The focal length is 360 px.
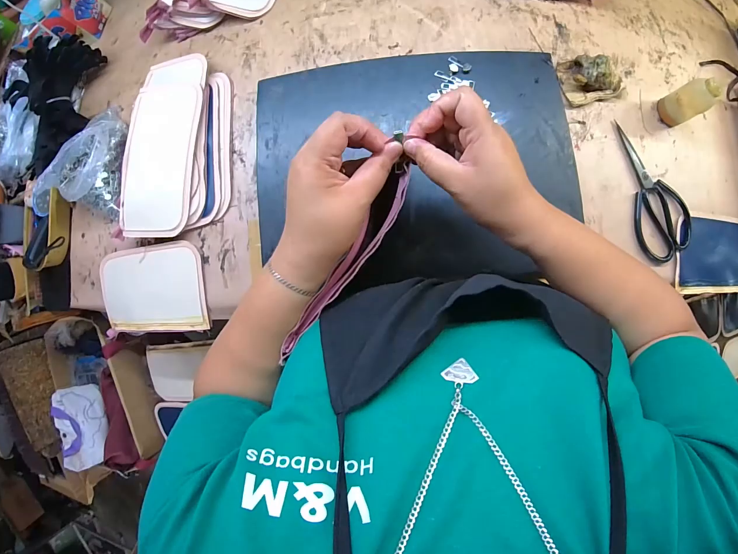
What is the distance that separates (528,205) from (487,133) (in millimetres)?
64

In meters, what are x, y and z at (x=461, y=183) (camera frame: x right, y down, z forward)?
(0.069, -0.071, 0.259)

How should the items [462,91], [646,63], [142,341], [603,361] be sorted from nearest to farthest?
[603,361] → [462,91] → [646,63] → [142,341]

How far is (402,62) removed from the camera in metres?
0.401

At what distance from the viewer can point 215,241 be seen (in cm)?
46.8

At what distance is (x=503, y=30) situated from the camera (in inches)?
15.80

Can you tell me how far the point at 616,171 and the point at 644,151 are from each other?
2.63 inches

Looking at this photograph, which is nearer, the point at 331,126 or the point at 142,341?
the point at 331,126

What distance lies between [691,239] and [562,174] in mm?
246

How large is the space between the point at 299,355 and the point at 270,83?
362 mm

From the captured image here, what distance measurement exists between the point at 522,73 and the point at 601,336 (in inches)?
13.78

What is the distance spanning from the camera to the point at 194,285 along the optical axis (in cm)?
47.0

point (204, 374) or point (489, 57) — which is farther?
point (489, 57)

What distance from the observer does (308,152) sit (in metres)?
0.251

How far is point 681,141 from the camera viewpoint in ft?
1.210

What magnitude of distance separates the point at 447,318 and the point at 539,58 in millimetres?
386

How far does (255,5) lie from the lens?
43.0 cm

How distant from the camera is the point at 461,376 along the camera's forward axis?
0.225 meters

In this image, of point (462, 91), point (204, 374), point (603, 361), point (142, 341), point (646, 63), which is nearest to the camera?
point (603, 361)

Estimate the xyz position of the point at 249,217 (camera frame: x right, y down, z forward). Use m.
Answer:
(-0.161, -0.078, 0.461)

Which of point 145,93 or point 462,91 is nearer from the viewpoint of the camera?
point 462,91

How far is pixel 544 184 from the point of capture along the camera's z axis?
0.393 meters

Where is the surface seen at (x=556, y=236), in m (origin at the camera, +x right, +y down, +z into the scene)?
(0.150, -0.032, 0.260)
